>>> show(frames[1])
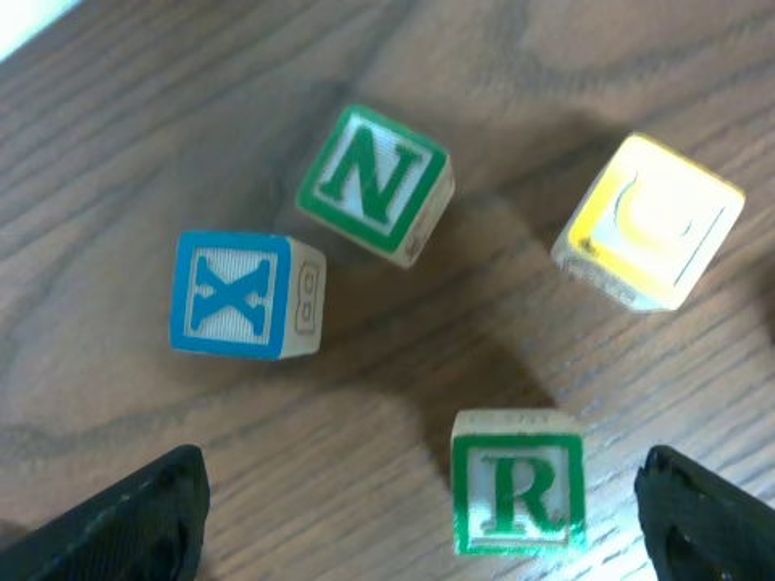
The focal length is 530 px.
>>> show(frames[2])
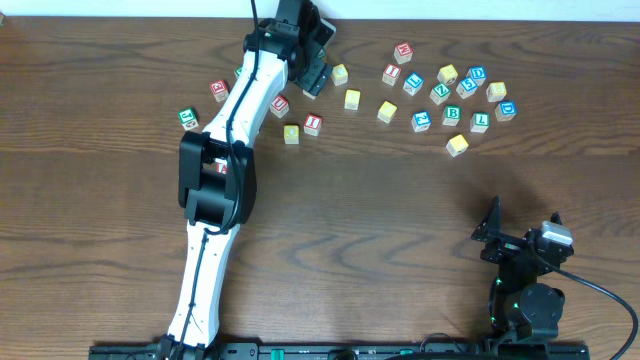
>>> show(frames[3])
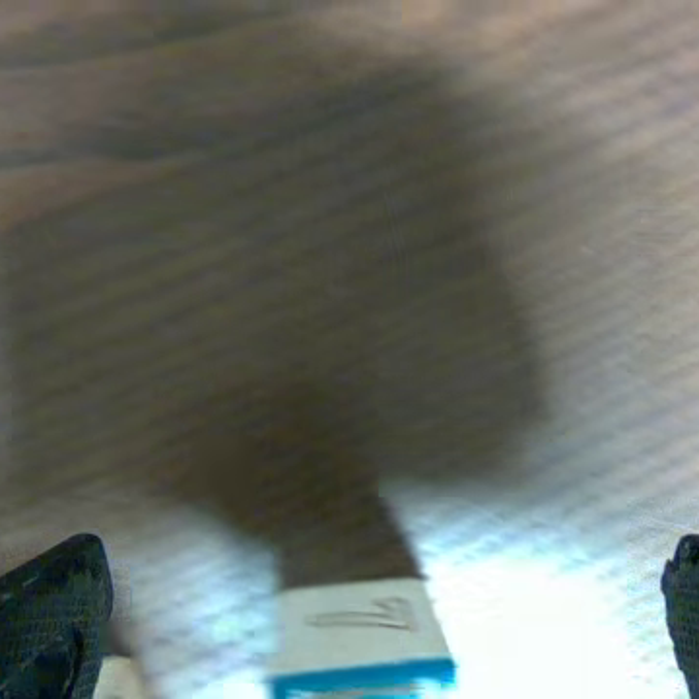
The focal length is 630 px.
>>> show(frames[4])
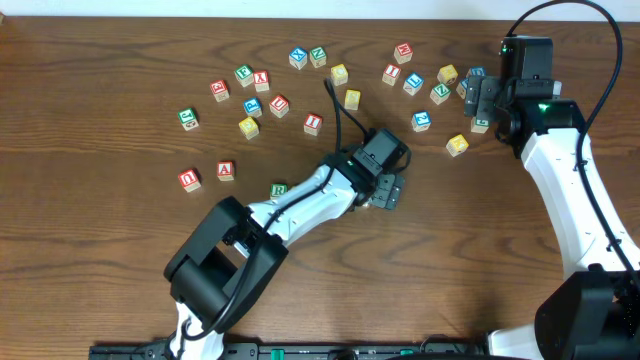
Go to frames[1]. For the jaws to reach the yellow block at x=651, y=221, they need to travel 2.1 inches right, 1.4 inches up and 1.6 inches forward.
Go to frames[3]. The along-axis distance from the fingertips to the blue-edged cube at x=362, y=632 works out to 0.2 inches.
